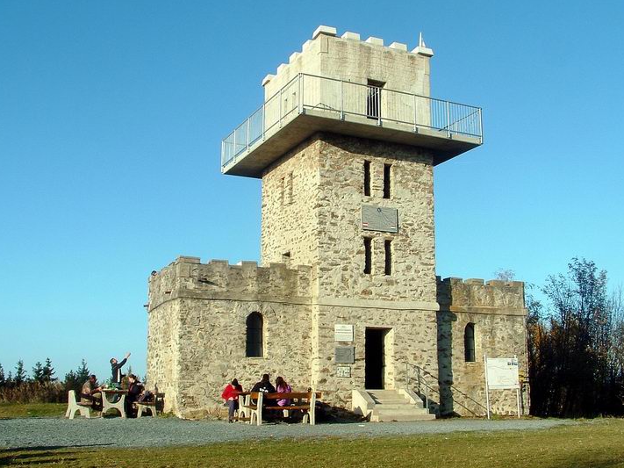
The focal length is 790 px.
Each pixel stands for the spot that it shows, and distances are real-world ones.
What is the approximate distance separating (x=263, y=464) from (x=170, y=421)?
8.79 metres

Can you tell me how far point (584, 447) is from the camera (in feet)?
42.9

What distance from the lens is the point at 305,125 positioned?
22503mm

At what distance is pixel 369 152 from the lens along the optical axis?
77.7ft

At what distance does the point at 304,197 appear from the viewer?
2354cm

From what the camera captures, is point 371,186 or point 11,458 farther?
point 371,186

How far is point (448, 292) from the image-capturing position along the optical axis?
970 inches

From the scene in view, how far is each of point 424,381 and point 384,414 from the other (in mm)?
2546

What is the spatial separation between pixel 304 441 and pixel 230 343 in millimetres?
7496

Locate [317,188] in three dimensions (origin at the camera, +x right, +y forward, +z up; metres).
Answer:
(0.15, 22.70, 1.31)

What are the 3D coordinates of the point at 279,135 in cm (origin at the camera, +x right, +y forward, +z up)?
(-96, 2342, 291)

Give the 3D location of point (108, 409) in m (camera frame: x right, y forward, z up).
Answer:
(-5.30, 20.66, -4.57)

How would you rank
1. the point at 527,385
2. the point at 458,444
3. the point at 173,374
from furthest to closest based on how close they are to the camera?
the point at 527,385 > the point at 173,374 > the point at 458,444

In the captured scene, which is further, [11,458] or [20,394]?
[20,394]

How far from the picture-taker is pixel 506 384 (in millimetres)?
23928

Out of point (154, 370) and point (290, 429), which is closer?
point (290, 429)

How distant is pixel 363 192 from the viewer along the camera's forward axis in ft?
76.8

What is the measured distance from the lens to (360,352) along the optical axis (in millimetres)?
22428

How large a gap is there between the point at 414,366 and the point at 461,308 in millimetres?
2788

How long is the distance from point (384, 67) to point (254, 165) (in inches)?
216

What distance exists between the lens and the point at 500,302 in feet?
82.9

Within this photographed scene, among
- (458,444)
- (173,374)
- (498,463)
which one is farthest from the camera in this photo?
(173,374)

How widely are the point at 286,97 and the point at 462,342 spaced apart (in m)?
9.41
